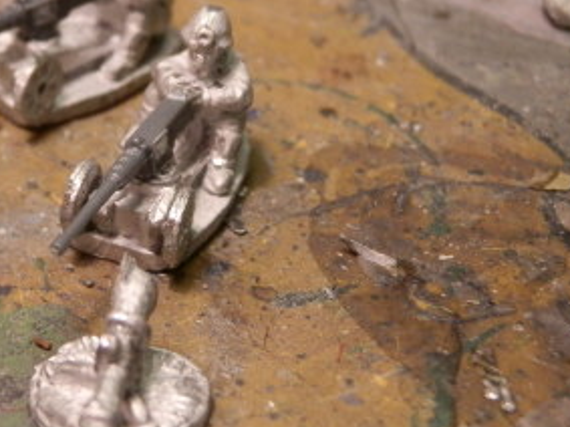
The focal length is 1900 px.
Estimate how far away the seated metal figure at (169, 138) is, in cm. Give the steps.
Endpoints: (229, 17), (53, 246)
True size: about 1.9 cm
Size in the image = sqrt((229 - 53)^2 + (246 - 17)^2) = 289 px
Distance = focal length * true size / size in the image = 1900 * 1.9 / 289 = 12.5 cm
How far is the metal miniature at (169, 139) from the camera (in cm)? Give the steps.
Endpoints: (229, 18), (53, 247)
True size: about 1.9 cm
Size in the image = sqrt((229 - 53)^2 + (247 - 18)^2) = 289 px
Distance = focal length * true size / size in the image = 1900 * 1.9 / 289 = 12.5 cm
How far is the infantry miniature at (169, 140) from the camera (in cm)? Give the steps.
Endpoints: (230, 20), (54, 247)
True size: about 1.9 cm
Size in the image = sqrt((230 - 54)^2 + (247 - 20)^2) = 287 px
Distance = focal length * true size / size in the image = 1900 * 1.9 / 287 = 12.6 cm
